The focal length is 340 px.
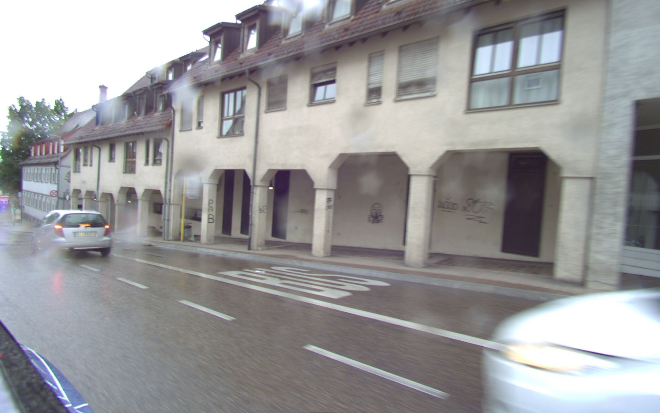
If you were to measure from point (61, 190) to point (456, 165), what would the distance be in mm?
35164

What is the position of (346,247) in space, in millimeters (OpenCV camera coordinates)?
(890, 1721, 14212)

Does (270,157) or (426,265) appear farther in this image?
(270,157)

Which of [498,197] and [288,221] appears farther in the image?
[288,221]

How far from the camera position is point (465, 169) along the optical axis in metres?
11.3

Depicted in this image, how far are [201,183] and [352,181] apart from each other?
960cm

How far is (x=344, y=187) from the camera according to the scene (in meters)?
14.4

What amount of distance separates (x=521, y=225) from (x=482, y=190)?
60.1 inches

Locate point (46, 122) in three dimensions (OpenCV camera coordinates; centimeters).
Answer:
(-4033, -1162, 4976)

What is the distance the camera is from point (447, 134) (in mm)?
8665

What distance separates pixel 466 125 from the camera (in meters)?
8.35

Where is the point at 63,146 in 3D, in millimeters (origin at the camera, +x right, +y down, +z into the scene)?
(-22255, -4849, 29244)

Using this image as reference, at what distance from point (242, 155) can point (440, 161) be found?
8239mm

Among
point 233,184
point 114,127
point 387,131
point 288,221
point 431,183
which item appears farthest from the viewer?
point 114,127

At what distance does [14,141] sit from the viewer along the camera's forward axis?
4681cm

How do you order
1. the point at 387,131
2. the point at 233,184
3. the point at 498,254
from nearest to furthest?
the point at 387,131 → the point at 498,254 → the point at 233,184

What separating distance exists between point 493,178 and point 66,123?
60844 millimetres

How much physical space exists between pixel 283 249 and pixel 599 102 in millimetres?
10853

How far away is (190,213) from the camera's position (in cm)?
2273

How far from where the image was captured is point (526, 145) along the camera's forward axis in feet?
24.8

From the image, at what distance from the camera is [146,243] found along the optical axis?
60.1 feet

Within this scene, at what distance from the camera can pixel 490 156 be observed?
10857 millimetres
